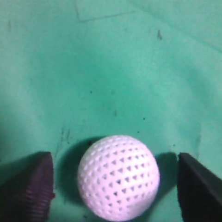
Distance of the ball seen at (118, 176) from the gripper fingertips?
Estimated at 0.020 meters.
